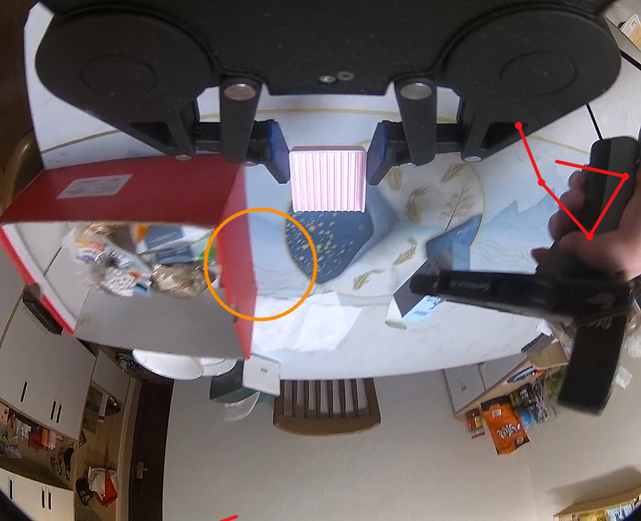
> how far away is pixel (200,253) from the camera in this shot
27.5 centimeters
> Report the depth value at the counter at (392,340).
53.3 centimeters
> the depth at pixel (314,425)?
104.1 centimeters
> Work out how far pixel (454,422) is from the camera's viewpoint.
108.3 centimeters
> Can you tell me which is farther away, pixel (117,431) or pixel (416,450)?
pixel (117,431)
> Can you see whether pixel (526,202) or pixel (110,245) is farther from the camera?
pixel (526,202)
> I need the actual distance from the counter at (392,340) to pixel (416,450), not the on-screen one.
86.3 centimeters
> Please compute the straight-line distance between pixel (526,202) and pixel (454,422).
118.2 centimeters
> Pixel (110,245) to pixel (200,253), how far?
10.5 centimeters
